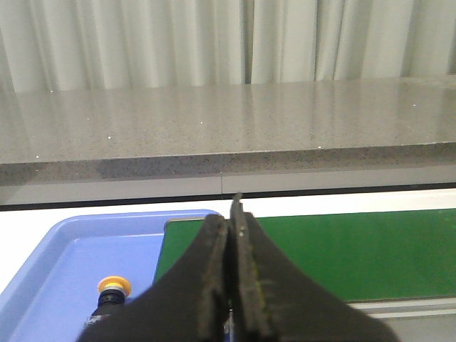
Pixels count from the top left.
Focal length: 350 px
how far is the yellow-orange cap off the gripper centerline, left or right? left: 13.1 centimetres
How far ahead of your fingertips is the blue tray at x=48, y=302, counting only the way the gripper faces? 24.4 centimetres
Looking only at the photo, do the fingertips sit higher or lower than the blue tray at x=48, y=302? higher
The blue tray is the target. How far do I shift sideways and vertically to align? left: 21.3 centimetres; down: 24.2 centimetres
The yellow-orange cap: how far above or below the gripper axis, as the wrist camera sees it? down: 20.9 centimetres
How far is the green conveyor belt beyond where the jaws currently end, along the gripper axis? 22.5 centimetres
